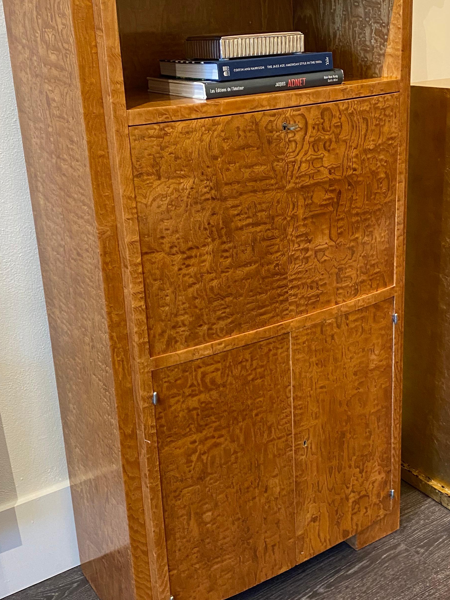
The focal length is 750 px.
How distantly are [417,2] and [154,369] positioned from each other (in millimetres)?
1363

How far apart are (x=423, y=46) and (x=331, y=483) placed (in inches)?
50.5

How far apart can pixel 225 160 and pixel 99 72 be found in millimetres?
279

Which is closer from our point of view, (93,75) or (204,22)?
(93,75)

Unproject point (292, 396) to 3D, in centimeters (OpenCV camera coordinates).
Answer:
(15, 21, 165)

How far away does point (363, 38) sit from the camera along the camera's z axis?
168 centimetres

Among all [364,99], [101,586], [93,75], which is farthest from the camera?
[101,586]

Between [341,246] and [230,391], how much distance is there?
40 cm

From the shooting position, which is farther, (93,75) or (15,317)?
(15,317)

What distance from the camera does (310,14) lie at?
1.82 meters

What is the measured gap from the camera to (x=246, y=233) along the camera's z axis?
4.84 feet

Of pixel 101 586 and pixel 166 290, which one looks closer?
pixel 166 290

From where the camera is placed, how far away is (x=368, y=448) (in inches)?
72.2

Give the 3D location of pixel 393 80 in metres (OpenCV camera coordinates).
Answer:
(0.36, -0.47, 1.59)

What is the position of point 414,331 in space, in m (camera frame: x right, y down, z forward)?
(0.53, 0.09, 2.08)

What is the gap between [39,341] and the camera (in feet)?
5.99

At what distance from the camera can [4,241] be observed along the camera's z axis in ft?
5.64

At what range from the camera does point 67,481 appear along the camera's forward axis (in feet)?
6.38

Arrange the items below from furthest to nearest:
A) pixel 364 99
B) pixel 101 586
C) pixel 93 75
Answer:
pixel 101 586 → pixel 364 99 → pixel 93 75

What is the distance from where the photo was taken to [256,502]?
1675 millimetres

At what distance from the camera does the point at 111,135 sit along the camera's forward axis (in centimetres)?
129

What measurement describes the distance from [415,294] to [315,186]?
0.65 metres

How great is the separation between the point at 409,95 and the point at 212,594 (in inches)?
47.6
